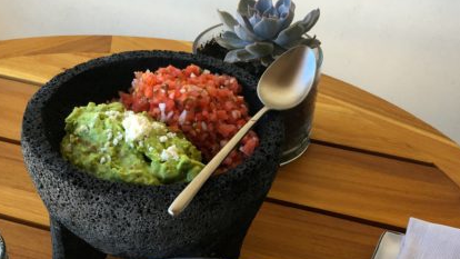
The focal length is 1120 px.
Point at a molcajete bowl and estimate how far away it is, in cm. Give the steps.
Location: (130, 203)
Opposite edges: (23, 152), (261, 201)
Span in the image = sqrt((261 - 23)^2 + (201 - 152)^2) = 243 px
Physical span: about 17.9 cm
Distance = focal length * physical span / span in the image = 1120 * 17.9 / 243 = 82.5 cm
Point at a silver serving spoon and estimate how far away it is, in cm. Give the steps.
Location: (275, 97)
Opposite edges: (170, 212), (312, 50)
Span in the image = sqrt((312 - 170)^2 + (212 - 50)^2) = 215 px
Physical span: about 18.2 cm
Distance = focal length * physical span / span in the image = 1120 * 18.2 / 215 = 94.8 cm
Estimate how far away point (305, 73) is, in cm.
96.4
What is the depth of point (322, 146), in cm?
108.9
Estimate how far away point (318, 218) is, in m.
0.993
